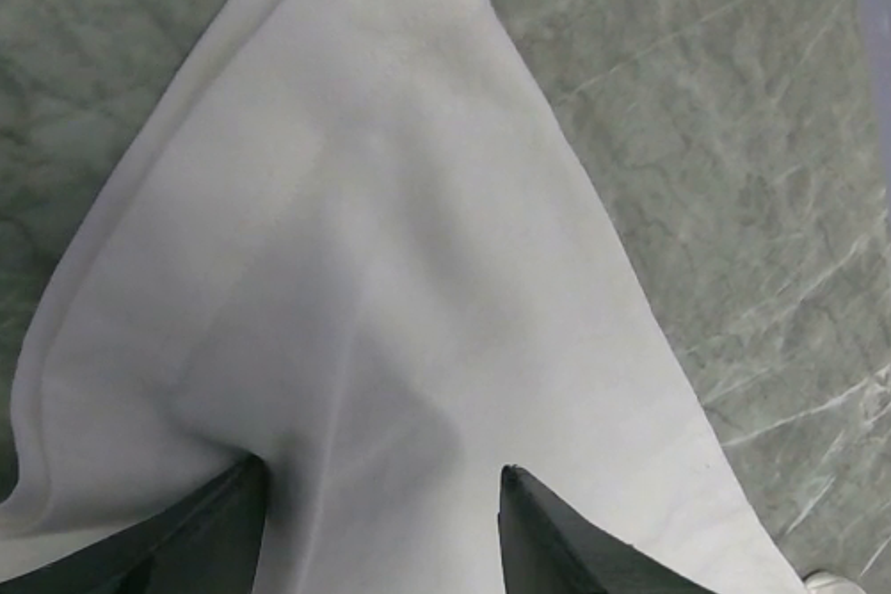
how far is the hand from the white cloth at 347,267 at the finger tips
Give it in cm. Roughly is fine.
4

